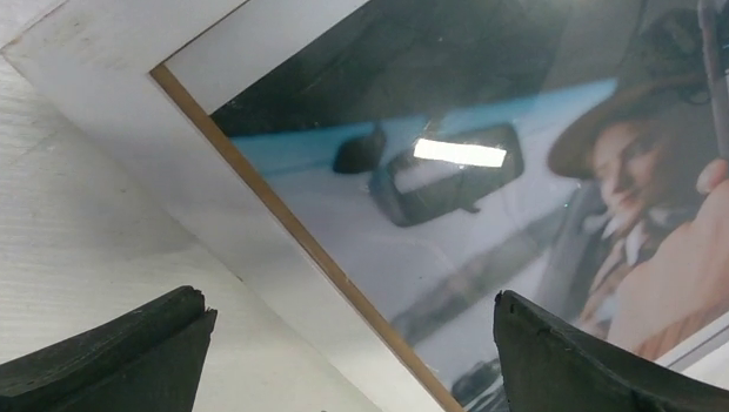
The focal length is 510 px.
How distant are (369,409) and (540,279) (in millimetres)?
103

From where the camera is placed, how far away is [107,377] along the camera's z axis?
90 millimetres

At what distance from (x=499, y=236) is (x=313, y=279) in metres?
0.080

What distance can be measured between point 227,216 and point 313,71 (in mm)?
54

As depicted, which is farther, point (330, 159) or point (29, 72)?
point (330, 159)

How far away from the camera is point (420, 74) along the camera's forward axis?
16.4cm

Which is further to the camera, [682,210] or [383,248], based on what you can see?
[682,210]

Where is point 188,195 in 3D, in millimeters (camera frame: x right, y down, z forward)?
(-55, -3, 158)

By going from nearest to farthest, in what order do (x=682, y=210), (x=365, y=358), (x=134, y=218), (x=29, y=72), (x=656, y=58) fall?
1. (x=29, y=72)
2. (x=134, y=218)
3. (x=656, y=58)
4. (x=365, y=358)
5. (x=682, y=210)

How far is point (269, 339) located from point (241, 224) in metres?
0.056

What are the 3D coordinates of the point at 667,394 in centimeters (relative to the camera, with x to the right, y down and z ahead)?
(4.4, 2.8, 7.2)

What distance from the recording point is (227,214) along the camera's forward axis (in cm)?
16.6

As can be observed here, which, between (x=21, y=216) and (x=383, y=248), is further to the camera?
(x=383, y=248)

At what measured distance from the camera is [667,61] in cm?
19.5

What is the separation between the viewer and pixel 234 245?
6.79 inches

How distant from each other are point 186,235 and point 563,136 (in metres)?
0.142

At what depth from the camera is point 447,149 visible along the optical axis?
18.2 centimetres

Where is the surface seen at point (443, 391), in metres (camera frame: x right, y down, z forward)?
(0.041, 0.096, 0.257)

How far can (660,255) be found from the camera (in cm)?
25.7

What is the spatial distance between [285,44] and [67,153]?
67mm

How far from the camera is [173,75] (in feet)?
0.459

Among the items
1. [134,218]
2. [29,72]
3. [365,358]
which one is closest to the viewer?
[29,72]

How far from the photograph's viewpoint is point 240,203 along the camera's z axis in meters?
0.166
